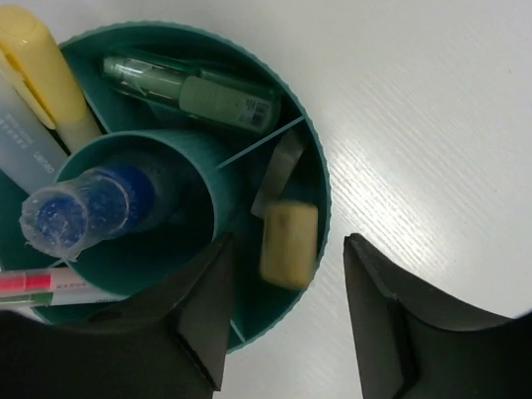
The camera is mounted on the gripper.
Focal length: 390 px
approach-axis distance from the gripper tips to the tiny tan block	7 millimetres
